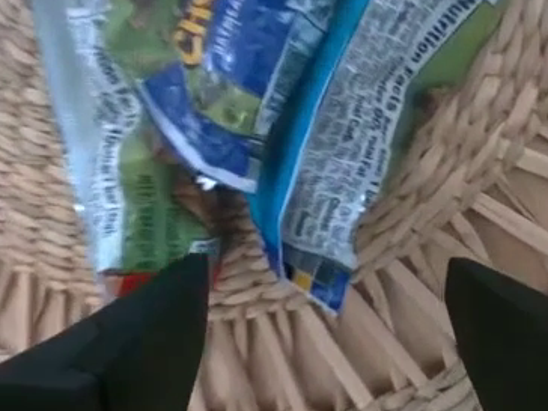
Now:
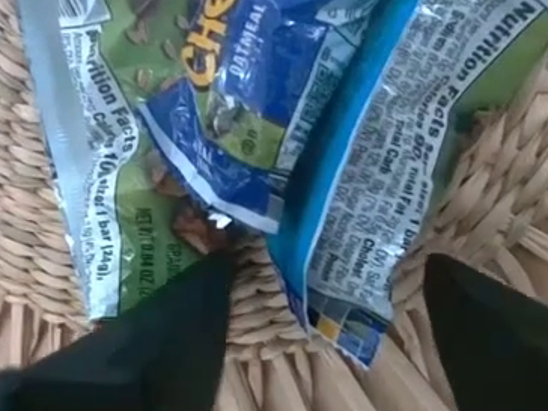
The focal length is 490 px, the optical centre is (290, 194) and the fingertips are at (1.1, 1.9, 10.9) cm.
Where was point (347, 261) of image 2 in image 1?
[316, 217]
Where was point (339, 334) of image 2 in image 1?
[312, 286]
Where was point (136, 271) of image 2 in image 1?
[137, 231]
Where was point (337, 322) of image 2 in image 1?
[310, 275]
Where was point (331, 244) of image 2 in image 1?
[303, 203]
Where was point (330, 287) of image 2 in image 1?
[302, 241]
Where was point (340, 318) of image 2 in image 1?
[312, 271]
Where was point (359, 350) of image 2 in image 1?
[328, 297]
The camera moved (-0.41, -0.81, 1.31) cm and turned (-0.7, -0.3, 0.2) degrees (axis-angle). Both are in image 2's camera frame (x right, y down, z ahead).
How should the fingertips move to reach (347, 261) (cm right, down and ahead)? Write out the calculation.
Same point in image 1: (316, 217)
Lens distortion: small
With the camera's turn undone = (316, 217) rotated by (0.7, 0.3, -0.2) degrees = (319, 211)
Disparity in y = 211 - 261 = -50 px
Pixels from centre = 211 - 194 = 17 px
Depth = (focal length * move down - pixels from centre * move ahead) / disparity = (490 * (-0.81) - 17 * 1.31) / (-50) = (-396.9 - 22.27) / (-50) = -419.17 / (-50) = 8.4 cm
Right of the camera = (x - centre x) * depth / focal length = (347 - 290) * 8.4 / 490 = 1.0 cm
Down from the camera = (y - centre y) * depth / focal length = (261 - 194) * 8.4 / 490 = 1.1 cm
From the fingertips = (right, down, depth) - fingertips = (1.0, 1.1, 8.4) - (1.1, 1.9, 10.9) = (-0.1, -0.8, -2.5) cm
If I closed now, would that point be between the fingertips? maybe
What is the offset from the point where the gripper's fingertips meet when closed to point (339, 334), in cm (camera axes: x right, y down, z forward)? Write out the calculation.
Same point in image 1: (312, 286)
Lens distortion: small
With the camera's turn undone = (312, 286) rotated by (0.7, 0.3, -0.2) degrees = (315, 280)
Disparity in y = 280 - 334 = -54 px
Pixels from centre = 280 - 194 = 86 px
Depth = (focal length * move down - pixels from centre * move ahead) / disparity = (490 * (-0.81) - 86 * 1.31) / (-54) = (-396.9 - 112.66) / (-54) = -509.56 / (-54) = 9.4 cm
Right of the camera = (x - centre x) * depth / focal length = (339 - 290) * 9.4 / 490 = 0.9 cm
Down from the camera = (y - centre y) * depth / focal length = (334 - 194) * 9.4 / 490 = 2.7 cm
From the fingertips = (right, down, depth) - fingertips = (0.9, 2.7, 9.4) - (1.1, 1.9, 10.9) = (-0.2, 0.8, -1.5) cm
If I closed now, would that point be between the fingertips? yes
